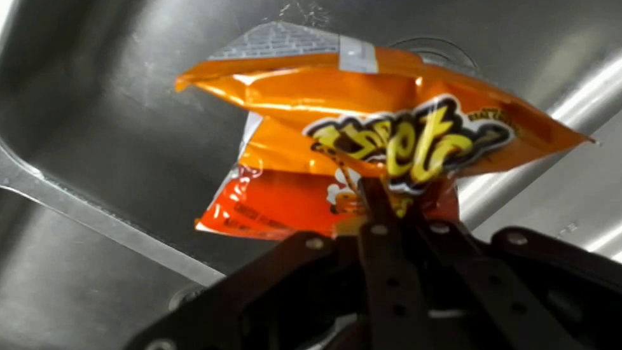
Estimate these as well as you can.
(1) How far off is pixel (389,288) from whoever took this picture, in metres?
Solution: Around 0.09 m
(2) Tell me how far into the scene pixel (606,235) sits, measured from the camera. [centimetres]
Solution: Around 42 cm
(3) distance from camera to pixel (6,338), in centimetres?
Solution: Around 60 cm
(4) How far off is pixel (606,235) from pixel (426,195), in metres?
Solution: Around 0.36 m
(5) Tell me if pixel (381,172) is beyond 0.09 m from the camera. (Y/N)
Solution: Y
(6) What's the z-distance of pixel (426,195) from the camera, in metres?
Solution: Around 0.15 m
